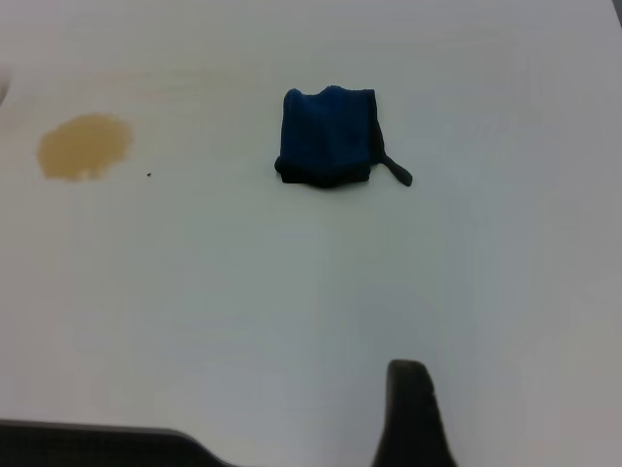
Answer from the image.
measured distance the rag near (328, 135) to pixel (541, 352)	27 cm.
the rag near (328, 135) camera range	59 cm.
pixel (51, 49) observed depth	70 cm.
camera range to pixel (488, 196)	58 cm.
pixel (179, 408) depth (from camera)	47 cm.
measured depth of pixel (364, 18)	73 cm.
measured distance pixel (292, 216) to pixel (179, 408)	20 cm.
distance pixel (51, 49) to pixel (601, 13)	66 cm.
